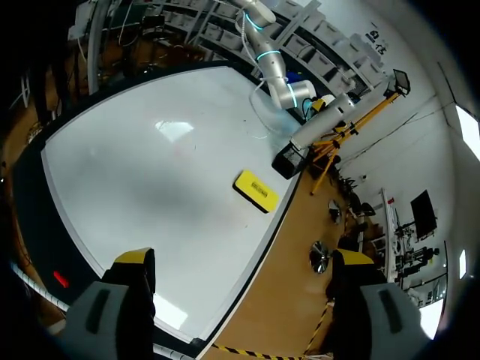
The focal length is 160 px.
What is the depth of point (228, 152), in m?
0.401
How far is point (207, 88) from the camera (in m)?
0.488
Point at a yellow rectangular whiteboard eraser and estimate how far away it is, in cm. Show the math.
Pixel: (247, 184)
Edges: (238, 177), (274, 207)
Size in pixels = sqrt((274 - 238)**2 + (207 - 177)**2) = 47 px
Real size ~ 11.1 cm
Distance from the camera = focal length * real size / size in pixels = 160 * 11.1 / 47 = 37.8 cm
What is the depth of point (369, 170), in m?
2.140
